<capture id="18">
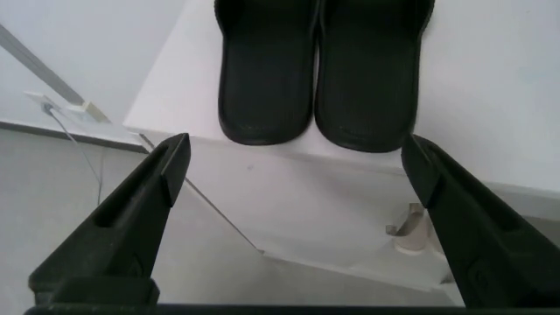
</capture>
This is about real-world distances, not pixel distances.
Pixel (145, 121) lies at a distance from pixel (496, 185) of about 12.8 inches.
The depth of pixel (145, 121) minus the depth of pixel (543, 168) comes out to 2.6 inches.
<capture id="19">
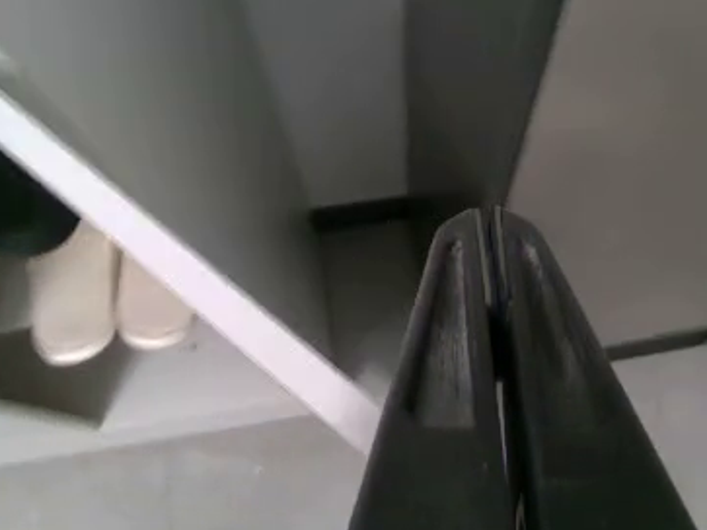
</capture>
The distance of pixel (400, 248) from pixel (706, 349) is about 21.5 inches.
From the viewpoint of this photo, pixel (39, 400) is 31.8 inches away.
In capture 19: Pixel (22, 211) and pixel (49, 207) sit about 0.6 inches from each other.
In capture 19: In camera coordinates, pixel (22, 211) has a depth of 16.8 inches.
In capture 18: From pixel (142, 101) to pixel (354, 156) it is 9.0 inches.
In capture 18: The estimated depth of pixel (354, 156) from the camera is 9.5 inches.
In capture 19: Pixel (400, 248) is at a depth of 44.0 inches.
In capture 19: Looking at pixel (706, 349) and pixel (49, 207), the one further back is pixel (706, 349).
